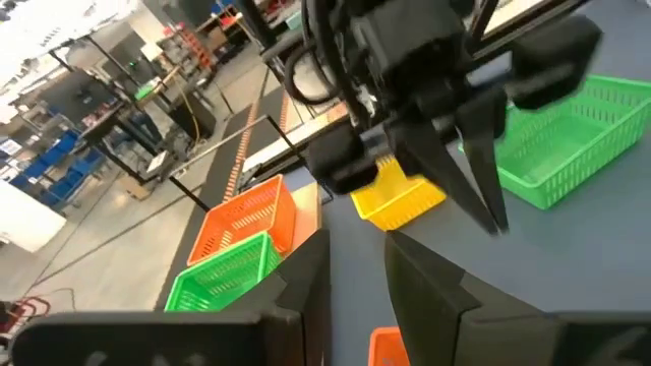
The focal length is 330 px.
<question>Which is closer to where the photo was taken from, the surface at [214, 250] or the surface at [430, 136]?</question>
<answer>the surface at [430, 136]</answer>
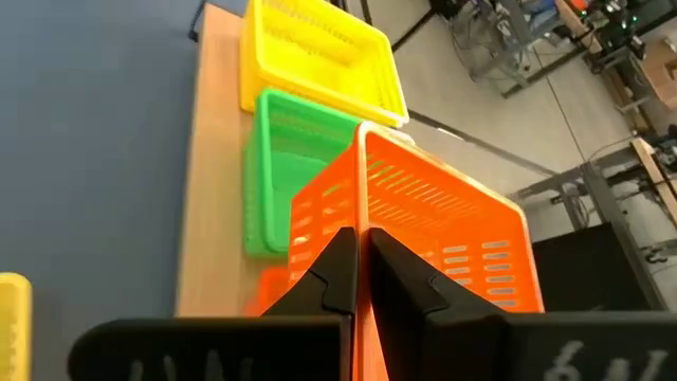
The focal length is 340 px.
<question>Which is closer to where the photo was taken from, the surface at [519, 29] or the surface at [537, 109]?</question>
<answer>the surface at [519, 29]</answer>
